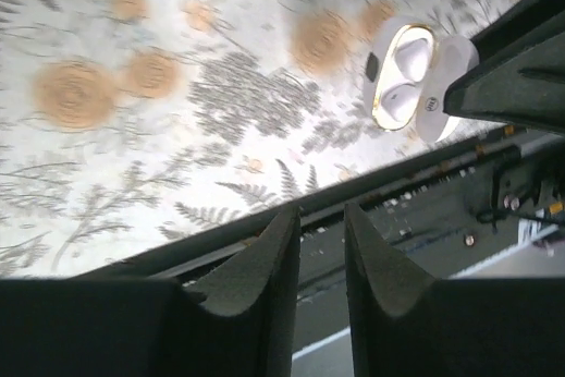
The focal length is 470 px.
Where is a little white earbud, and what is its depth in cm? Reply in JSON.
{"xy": [401, 99], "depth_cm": 22.3}
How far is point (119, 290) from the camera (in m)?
0.034
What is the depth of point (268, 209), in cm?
33.9
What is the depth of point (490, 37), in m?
0.222
